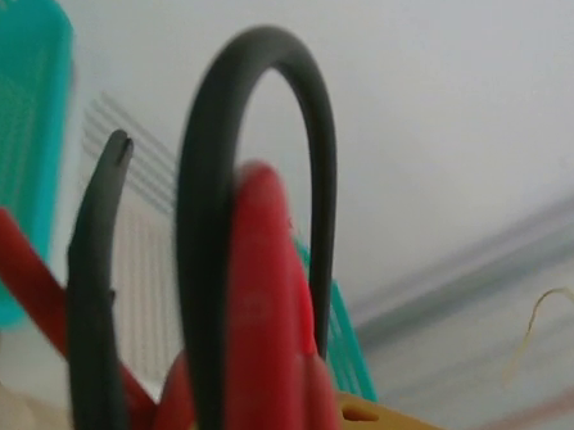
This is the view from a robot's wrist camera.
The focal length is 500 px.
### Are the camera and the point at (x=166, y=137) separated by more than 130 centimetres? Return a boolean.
False

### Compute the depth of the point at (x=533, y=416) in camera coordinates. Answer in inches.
Estimated at 30.8 inches.

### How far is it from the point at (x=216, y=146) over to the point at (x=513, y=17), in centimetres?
Roughly 70.9 centimetres.

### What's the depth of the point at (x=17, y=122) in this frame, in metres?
0.362 metres.

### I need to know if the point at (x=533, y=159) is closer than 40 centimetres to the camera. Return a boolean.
False

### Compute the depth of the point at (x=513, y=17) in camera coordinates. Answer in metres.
About 0.657 metres from the camera.

